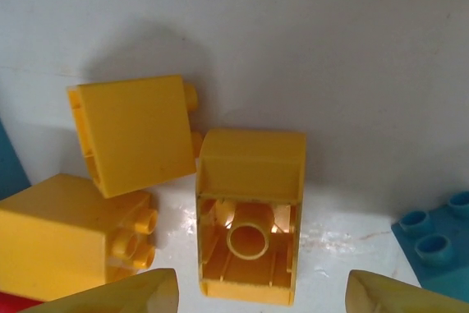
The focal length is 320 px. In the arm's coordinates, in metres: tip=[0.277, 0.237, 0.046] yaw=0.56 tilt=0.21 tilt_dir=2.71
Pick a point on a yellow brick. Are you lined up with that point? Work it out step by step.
Yellow brick: pixel (68, 240)
Spot straight below the gripper: (266, 264)
Offset right in the image ≈ -0.059 m
Offset up in the image ≈ 0.011 m
Image right, in the arm's axes = (cos(yaw), sin(yaw)) = (cos(0.56), sin(0.56)) = (0.847, 0.531)
Image up, in the arm's axes = (-sin(yaw), cos(yaw)) = (-0.531, 0.847)
Move = offset right × image right + offset up × image up = -0.059 × (0.847, 0.531) + 0.011 × (-0.531, 0.847) = (-0.056, -0.022) m
Target = tip + move = (0.277, 0.237) + (-0.056, -0.022) = (0.221, 0.215) m
Length of the move = √((-0.056)² + (-0.022)²) = 0.060 m
Lined up (within 0.02 m)? 0.060 ≥ 0.02, so no
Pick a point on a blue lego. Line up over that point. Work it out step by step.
Blue lego: pixel (461, 246)
Spot straight below the gripper: (266, 264)
Offset right in the image ≈ 0.056 m
Offset up in the image ≈ 0.013 m
Image right, in the arm's axes = (cos(yaw), sin(yaw)) = (cos(0.56), sin(0.56)) = (0.847, 0.531)
Image up, in the arm's axes = (-sin(yaw), cos(yaw)) = (-0.531, 0.847)
Move = offset right × image right + offset up × image up = 0.056 × (0.847, 0.531) + 0.013 × (-0.531, 0.847) = (0.041, 0.041) m
Target = tip + move = (0.277, 0.237) + (0.041, 0.041) = (0.318, 0.278) m
Length of the move = √(0.041² + 0.041²) = 0.058 m
Lined up to begin with (within 0.02 m)? 0.058 ≥ 0.02, so no
